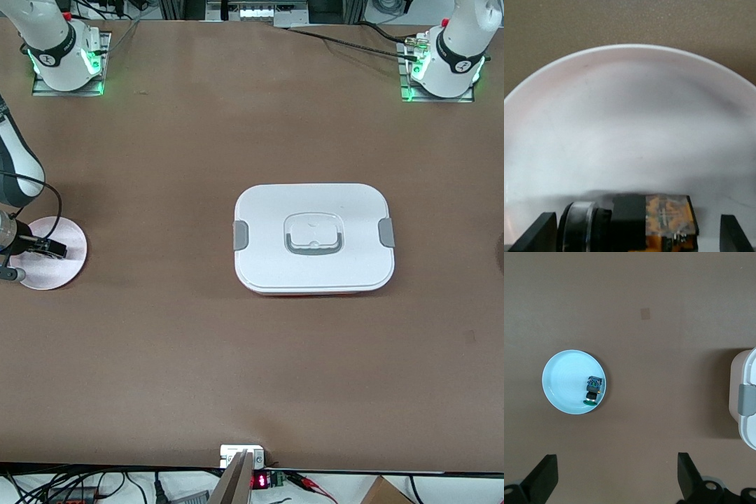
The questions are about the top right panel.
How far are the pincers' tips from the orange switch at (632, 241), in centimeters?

3.5

